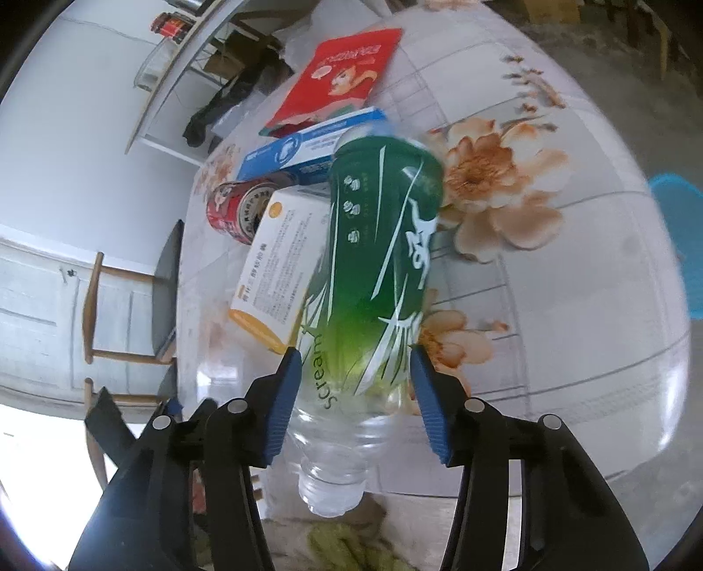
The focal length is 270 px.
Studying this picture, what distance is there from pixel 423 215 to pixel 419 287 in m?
0.031

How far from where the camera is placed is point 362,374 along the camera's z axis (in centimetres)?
10.8

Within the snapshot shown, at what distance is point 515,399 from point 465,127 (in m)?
0.181

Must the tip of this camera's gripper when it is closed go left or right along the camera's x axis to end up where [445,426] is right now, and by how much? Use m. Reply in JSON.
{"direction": "right", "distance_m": 0.025}

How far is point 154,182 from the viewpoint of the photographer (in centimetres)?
108.8

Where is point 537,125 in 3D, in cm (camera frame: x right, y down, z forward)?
(12.0, -11.1, 12.7)

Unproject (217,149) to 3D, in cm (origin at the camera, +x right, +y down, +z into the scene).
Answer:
(-32.2, -32.2, 49.5)

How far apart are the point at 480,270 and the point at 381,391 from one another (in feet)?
0.286

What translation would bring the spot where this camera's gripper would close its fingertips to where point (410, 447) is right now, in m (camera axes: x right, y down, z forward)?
(0.030, 0.060, 0.015)

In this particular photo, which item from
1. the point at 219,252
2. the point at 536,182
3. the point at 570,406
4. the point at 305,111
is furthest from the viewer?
the point at 219,252

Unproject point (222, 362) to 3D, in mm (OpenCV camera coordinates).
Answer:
(-162, 85, 285)

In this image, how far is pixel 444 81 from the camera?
17.7 cm

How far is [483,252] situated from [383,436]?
113 mm

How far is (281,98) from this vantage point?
0.355 metres

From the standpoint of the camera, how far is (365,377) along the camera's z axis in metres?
0.108

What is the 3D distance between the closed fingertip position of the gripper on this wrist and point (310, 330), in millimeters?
32

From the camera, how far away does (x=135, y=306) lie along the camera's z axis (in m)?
1.208

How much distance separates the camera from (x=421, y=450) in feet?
0.460

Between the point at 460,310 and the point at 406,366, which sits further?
the point at 460,310

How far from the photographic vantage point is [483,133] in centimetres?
15.1

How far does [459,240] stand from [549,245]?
5.6 centimetres

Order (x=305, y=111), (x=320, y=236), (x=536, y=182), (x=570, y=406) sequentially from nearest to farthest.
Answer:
(x=570, y=406), (x=536, y=182), (x=320, y=236), (x=305, y=111)

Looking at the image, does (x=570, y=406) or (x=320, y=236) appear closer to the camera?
(x=570, y=406)

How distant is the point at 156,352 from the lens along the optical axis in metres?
0.717

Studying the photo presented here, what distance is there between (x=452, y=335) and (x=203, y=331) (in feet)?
1.071

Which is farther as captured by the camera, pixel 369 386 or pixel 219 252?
pixel 219 252

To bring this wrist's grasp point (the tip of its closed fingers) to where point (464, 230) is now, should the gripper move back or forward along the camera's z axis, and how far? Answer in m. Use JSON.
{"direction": "forward", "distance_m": 0.024}
